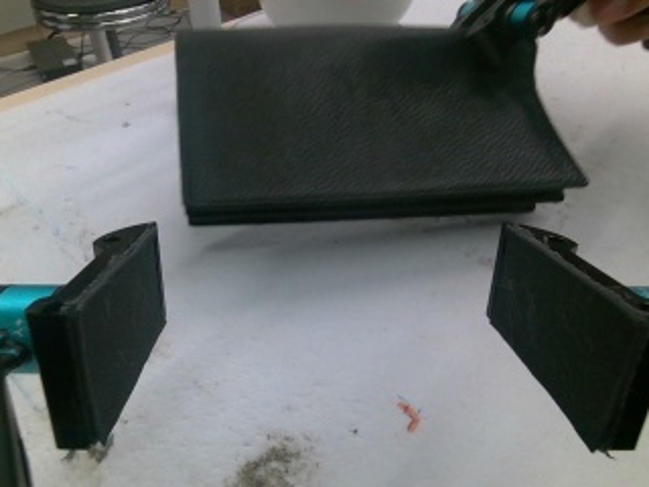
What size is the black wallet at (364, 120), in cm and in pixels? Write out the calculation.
True span ≈ 19.1 cm
Edges: (178, 128), (543, 113)
Apparent span = √((543 - 178)² + (128 - 113)²) = 365 px
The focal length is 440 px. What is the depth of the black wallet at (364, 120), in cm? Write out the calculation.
Depth = focal length · true span / apparent span = 440 · 19.1 / 365 = 23.0 cm
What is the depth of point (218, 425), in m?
0.158
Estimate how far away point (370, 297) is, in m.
0.201
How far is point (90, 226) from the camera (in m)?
0.240
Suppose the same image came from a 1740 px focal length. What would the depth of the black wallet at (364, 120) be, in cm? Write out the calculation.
Depth = focal length · true span / apparent span = 1740 · 19.1 / 365 = 91.1 cm
